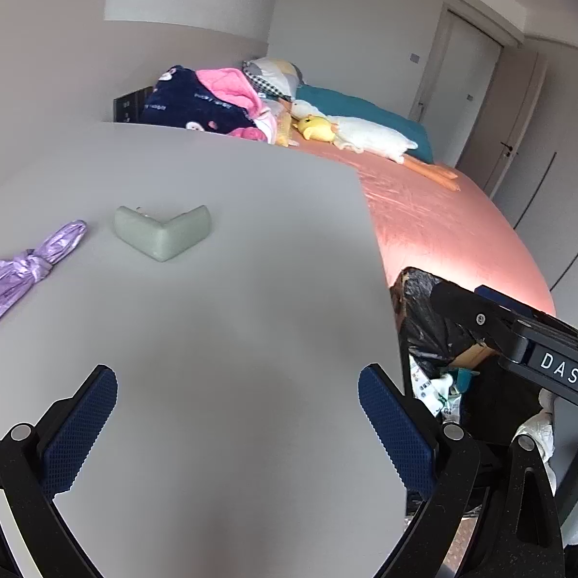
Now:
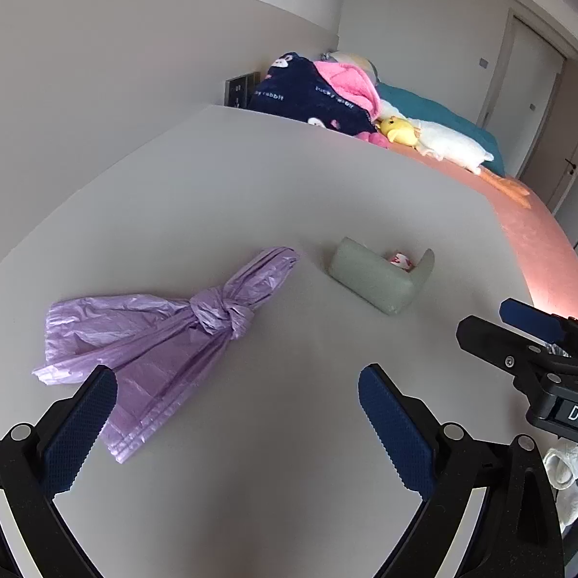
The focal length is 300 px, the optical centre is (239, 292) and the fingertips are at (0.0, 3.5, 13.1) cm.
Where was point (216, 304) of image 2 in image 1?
[23, 257]
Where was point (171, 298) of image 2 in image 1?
[7, 259]
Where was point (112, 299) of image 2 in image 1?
out of view
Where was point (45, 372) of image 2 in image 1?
out of view
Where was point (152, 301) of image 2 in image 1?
out of view
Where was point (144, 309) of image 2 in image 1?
out of view
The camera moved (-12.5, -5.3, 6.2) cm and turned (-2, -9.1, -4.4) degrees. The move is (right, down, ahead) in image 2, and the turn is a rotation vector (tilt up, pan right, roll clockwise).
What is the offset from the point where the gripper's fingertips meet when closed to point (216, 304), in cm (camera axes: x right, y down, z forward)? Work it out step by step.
In image 1: (23, 257)
Lens distortion: too large to triangulate
Depth ≈ 15.1 cm
Right of the camera = (x - centre x) × depth / focal length = (216 - 239) × 15.1 / 300 = -1.2 cm
Down from the camera = (y - centre y) × depth / focal length = (304 - 292) × 15.1 / 300 = 0.6 cm
Offset = (right, down, depth) - fingertips = (-1.2, 0.6, 15.1) - (0.0, 3.5, 13.1) = (-1.2, -2.9, 2.0) cm
Between the fingers? no
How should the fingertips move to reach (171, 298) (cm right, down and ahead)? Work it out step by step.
In image 1: (7, 259)
Lens distortion: too large to triangulate
Depth ≈ 16.3 cm
Right of the camera = (x - centre x) × depth / focal length = (171 - 239) × 16.3 / 300 = -3.7 cm
Down from the camera = (y - centre y) × depth / focal length = (298 - 292) × 16.3 / 300 = 0.3 cm
Offset = (right, down, depth) - fingertips = (-3.7, 0.3, 16.3) - (0.0, 3.5, 13.1) = (-3.7, -3.2, 3.2) cm
Between the fingers? no
